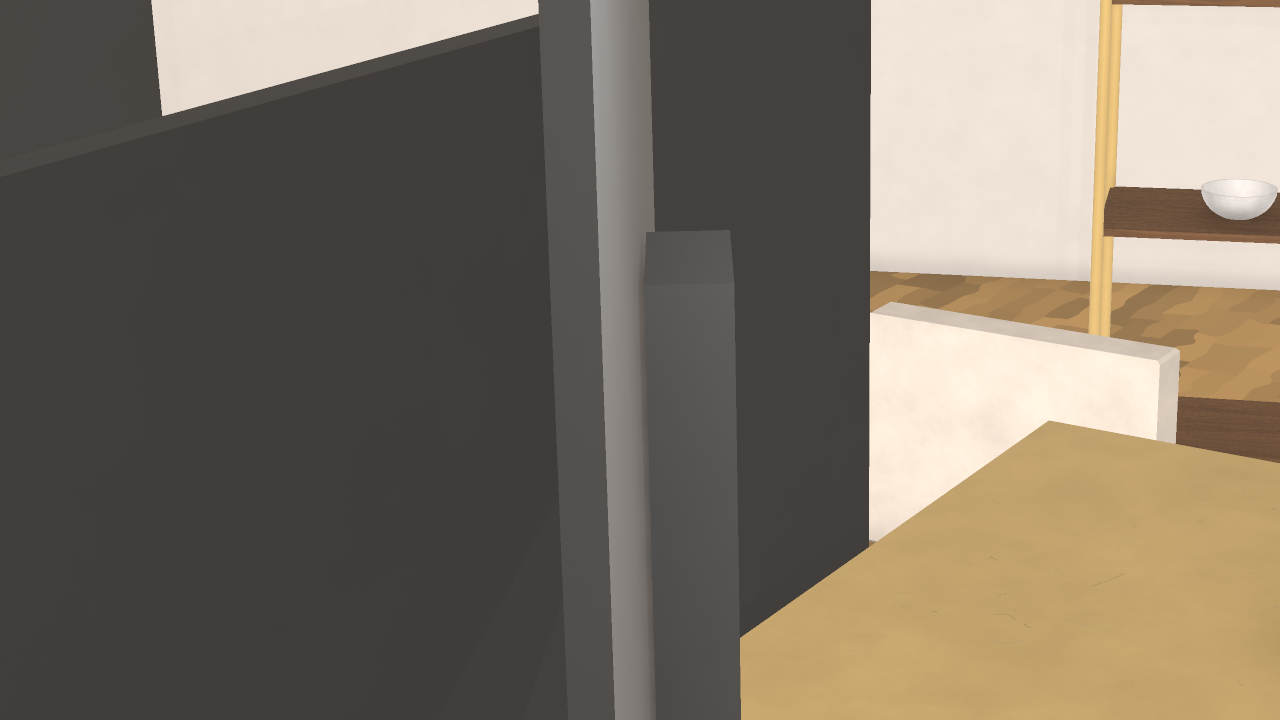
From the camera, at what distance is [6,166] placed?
0.841 metres

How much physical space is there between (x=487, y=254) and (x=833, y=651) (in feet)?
0.792

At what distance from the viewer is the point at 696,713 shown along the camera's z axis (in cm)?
68.4

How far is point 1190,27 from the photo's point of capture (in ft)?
11.956

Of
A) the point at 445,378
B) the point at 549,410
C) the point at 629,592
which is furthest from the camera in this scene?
the point at 549,410

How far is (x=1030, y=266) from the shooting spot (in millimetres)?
3833

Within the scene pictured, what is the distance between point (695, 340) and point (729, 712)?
11.6 centimetres

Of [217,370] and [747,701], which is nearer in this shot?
[217,370]

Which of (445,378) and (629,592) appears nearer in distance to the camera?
(629,592)

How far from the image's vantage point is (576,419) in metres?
0.379

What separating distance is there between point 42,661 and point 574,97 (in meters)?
0.583

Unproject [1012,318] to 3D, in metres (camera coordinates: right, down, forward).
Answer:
(0.584, -0.065, 3.637)

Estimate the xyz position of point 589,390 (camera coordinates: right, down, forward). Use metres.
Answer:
(-0.008, 0.005, 0.377)

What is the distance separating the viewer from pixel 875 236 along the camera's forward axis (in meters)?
3.885

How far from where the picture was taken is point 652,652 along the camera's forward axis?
72.6 centimetres

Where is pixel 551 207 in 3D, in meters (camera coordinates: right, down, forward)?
(-0.014, -0.024, 0.367)

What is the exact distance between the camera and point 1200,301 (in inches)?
145.43

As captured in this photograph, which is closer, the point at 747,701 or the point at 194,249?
the point at 194,249

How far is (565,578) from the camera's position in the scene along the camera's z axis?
38.8 cm

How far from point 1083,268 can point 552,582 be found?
2.774 metres

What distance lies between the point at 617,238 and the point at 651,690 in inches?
10.39

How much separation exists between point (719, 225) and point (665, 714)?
22.93 inches

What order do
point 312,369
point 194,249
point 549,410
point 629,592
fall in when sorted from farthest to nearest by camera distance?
1. point 549,410
2. point 312,369
3. point 194,249
4. point 629,592
